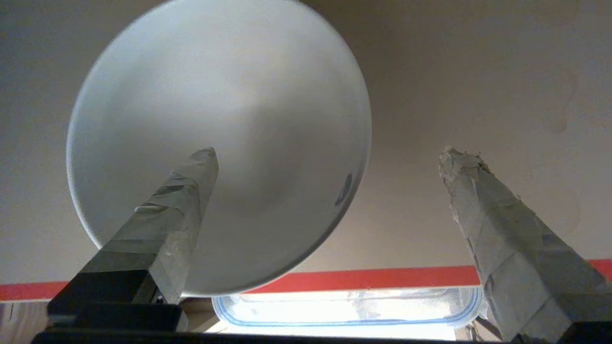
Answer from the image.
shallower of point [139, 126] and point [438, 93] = Point [139, 126]
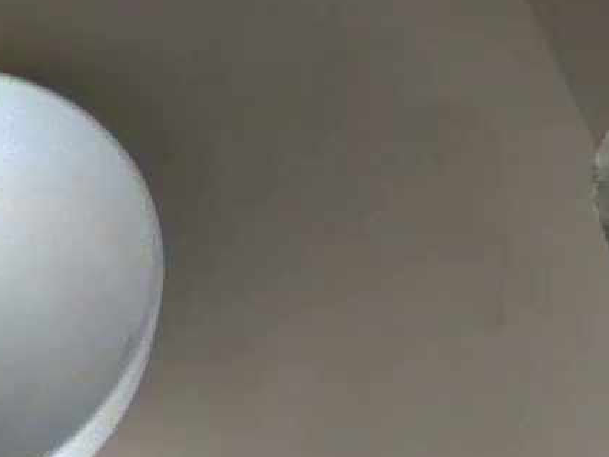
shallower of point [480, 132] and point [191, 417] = Point [191, 417]
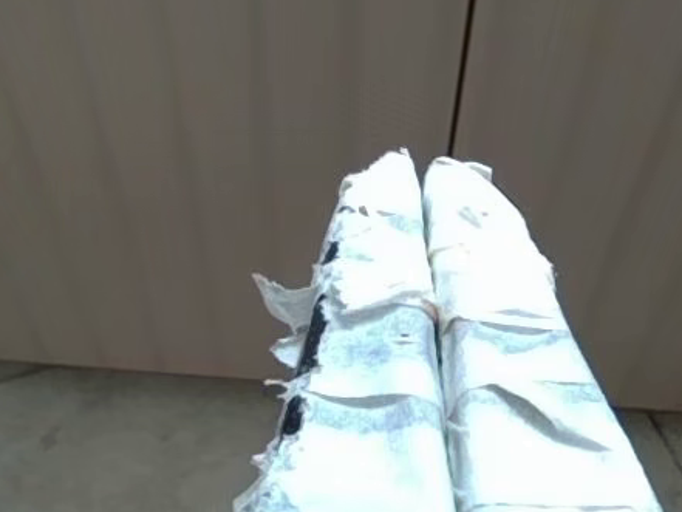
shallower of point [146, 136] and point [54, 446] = Point [146, 136]
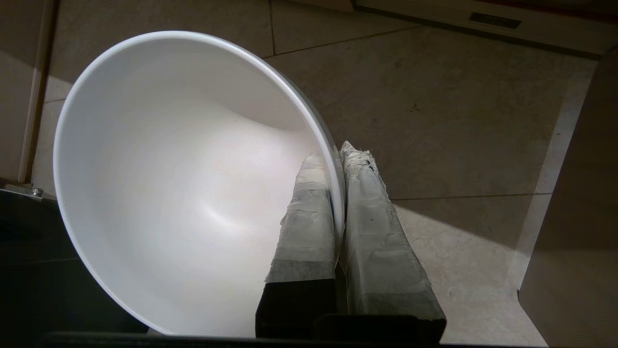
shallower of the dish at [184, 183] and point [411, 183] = The dish at [184, 183]
